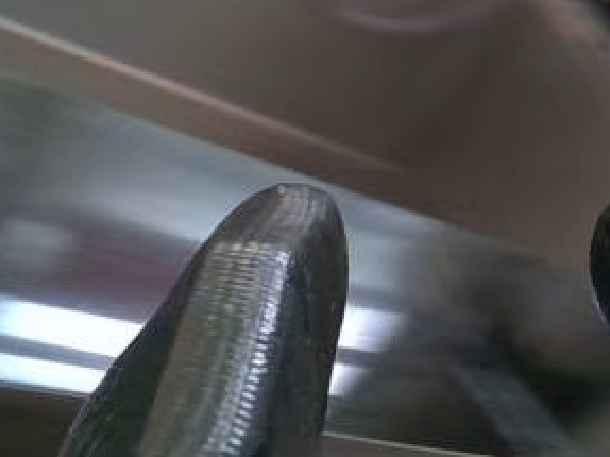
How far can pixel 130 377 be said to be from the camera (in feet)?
0.22

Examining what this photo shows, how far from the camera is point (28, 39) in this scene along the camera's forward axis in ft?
2.00

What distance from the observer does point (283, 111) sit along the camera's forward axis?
2.288ft

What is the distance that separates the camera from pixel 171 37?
63.6 cm

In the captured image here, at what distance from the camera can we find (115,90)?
62.9 centimetres

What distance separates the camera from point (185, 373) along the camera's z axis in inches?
2.54

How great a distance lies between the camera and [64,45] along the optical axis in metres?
0.62

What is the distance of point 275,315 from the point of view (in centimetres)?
6.9
